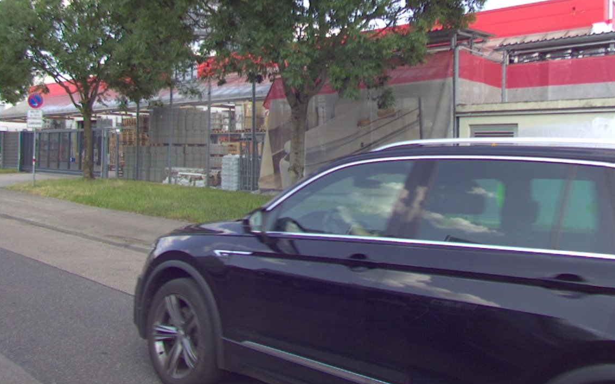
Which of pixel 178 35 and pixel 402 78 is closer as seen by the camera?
pixel 178 35

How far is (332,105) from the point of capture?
631 inches

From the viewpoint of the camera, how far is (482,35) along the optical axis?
1483 centimetres

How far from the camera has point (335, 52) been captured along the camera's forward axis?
35.3 feet

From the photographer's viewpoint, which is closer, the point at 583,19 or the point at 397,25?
the point at 397,25

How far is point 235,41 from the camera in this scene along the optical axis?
11267 mm

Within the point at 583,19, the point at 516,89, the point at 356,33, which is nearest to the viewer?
the point at 356,33

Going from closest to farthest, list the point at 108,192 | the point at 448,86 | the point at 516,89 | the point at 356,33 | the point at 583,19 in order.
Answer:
the point at 356,33, the point at 448,86, the point at 516,89, the point at 108,192, the point at 583,19

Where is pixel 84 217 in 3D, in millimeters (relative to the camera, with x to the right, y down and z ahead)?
(-5303, 581, 12864)

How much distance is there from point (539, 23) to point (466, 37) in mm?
13111

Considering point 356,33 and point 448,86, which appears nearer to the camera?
point 356,33

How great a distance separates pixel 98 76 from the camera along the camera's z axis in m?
18.2

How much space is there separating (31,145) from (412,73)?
2619 cm

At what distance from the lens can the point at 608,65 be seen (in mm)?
14011

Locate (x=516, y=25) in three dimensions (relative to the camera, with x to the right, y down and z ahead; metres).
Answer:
(10.62, -8.20, 26.84)

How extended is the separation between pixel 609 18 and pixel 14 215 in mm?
25361

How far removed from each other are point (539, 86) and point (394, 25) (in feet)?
20.1

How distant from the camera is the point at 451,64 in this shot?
44.3 feet

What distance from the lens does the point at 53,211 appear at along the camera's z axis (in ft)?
46.2

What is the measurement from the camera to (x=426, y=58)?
10438mm

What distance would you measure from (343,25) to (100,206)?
9.05 m

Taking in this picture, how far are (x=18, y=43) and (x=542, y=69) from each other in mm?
16379

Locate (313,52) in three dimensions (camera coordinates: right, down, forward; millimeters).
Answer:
(114, -2541, 9898)
